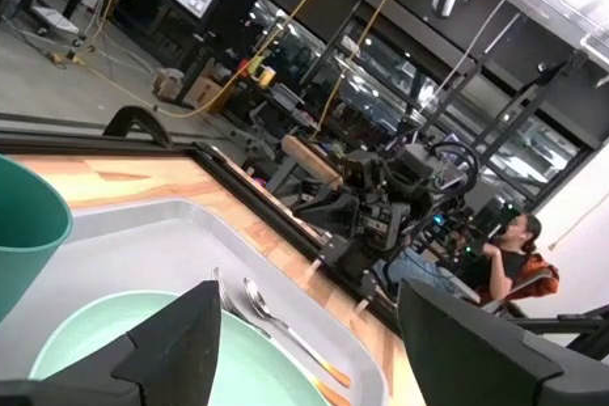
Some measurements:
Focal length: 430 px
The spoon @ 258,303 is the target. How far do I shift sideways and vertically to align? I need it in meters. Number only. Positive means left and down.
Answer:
(+0.024, +0.197)
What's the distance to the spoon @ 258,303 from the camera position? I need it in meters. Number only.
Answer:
0.491
